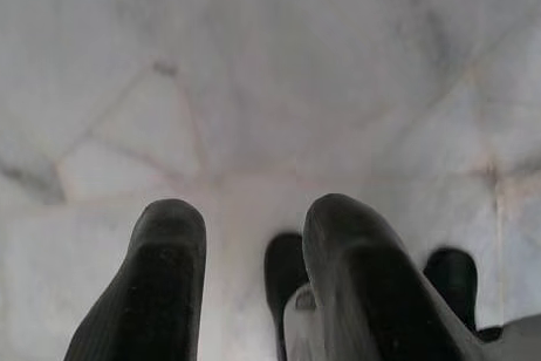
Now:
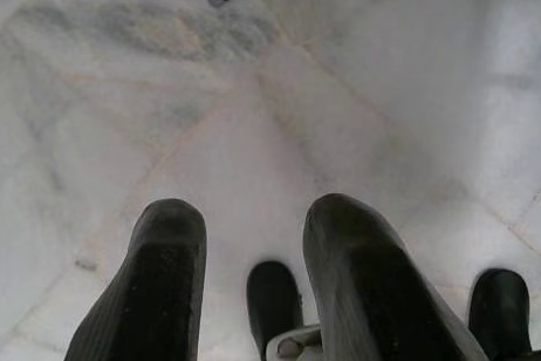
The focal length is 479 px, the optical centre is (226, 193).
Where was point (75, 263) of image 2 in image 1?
[154, 65]
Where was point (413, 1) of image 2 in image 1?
out of view
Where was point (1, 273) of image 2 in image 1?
[75, 73]
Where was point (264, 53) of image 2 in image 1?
out of view
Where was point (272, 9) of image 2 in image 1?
out of view
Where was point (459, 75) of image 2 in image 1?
out of view
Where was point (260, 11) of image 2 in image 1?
out of view
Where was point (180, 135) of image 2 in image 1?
out of view
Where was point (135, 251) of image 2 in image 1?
on the gripper
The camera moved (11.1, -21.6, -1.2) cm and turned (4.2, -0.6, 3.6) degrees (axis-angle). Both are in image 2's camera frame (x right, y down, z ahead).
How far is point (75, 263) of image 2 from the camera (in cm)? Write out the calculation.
In image 1: (154, 65)
Lens distortion: small
Without the rotation = (154, 65) rotated by (-4.2, 0.6, -3.6) degrees = (154, 107)
Parallax in y = 107 − 263 = -156 px
Pixels from centre = 107 − 193 = -86 px
Depth = (focal length × move down − pixels from centre × move ahead) ÷ parallax = (479 × (-21.6) − (-86) × (-1.2)) ÷ (-156) = (-10346.4 − 103.2) ÷ (-156) = -10449.6 ÷ (-156) = 67.0 cm
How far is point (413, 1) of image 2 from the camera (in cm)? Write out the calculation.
In image 1: out of view, so can't triangulate
Depth ≈ 66.7 cm
